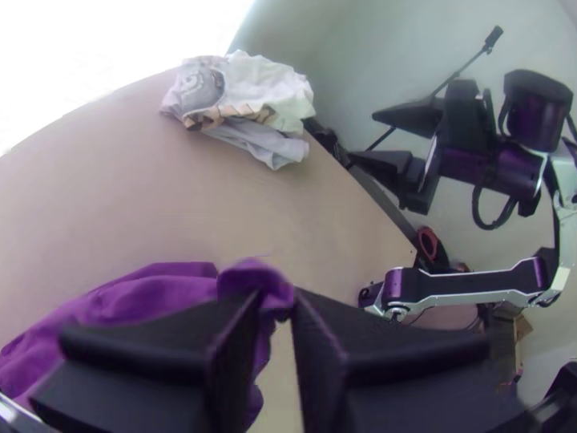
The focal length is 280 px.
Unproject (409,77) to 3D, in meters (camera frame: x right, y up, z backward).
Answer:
(0.739, 0.840, -1.410)

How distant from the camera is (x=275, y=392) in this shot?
359 millimetres

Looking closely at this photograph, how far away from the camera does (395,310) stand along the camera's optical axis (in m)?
0.419

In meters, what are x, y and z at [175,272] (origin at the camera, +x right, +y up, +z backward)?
(-0.151, -0.075, -0.343)

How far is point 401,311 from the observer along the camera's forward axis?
0.416 metres

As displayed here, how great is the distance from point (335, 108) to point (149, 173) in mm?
1651

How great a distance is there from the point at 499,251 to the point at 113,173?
217.1 cm

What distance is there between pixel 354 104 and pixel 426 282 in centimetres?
157.4

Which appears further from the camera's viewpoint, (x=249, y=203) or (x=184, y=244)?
(x=249, y=203)

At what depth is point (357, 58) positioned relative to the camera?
1.524 m

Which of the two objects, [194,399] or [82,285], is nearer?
[194,399]

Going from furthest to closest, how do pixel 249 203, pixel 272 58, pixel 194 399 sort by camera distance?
pixel 272 58
pixel 249 203
pixel 194 399

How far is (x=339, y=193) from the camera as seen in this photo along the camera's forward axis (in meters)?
0.618

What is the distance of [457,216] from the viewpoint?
1.654 meters

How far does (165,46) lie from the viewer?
2.226 ft

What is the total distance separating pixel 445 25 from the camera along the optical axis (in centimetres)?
109.9

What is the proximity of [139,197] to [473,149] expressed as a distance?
43.8 centimetres
